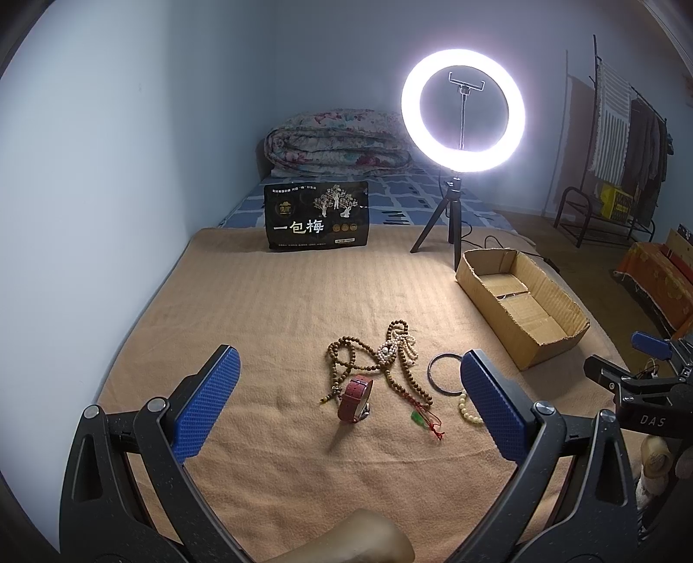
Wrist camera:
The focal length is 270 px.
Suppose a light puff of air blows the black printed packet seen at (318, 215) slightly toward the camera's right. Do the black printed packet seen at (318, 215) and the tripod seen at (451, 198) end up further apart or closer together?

closer together

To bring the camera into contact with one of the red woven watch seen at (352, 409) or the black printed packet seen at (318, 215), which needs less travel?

the red woven watch

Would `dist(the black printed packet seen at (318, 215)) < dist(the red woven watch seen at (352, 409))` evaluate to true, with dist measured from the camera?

no

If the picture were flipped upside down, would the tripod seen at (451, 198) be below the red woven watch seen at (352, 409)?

yes

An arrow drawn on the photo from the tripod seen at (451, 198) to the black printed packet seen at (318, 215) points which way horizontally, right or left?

left

